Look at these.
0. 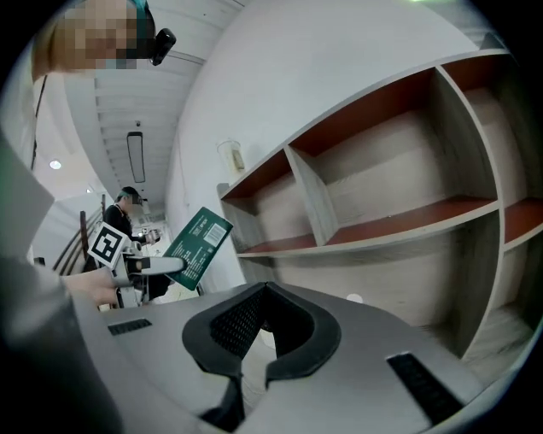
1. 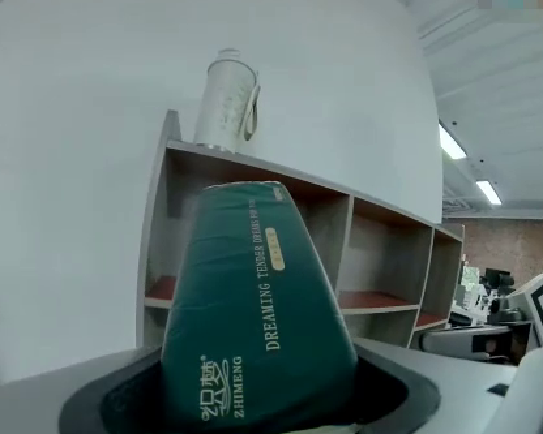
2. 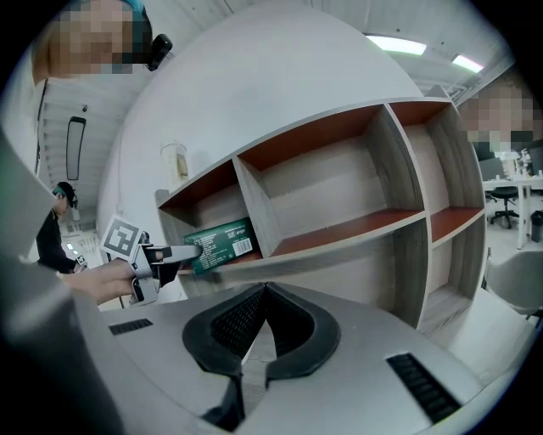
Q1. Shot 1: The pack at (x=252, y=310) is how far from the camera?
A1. 8.7cm.

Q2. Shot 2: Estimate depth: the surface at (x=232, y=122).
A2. 35.5cm.

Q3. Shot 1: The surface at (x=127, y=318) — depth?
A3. 29.0cm.

